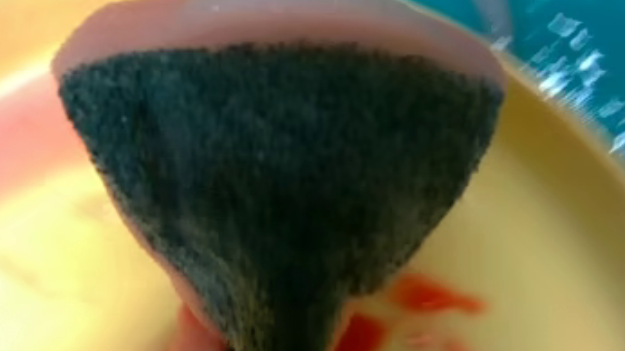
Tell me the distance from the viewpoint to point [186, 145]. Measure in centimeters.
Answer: The depth is 6.6 cm.
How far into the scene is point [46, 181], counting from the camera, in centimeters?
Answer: Depth: 11.1 cm.
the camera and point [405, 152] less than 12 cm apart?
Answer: yes
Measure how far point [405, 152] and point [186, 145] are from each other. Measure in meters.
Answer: ~0.026 m
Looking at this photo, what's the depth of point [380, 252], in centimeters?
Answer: Around 7.5 cm.
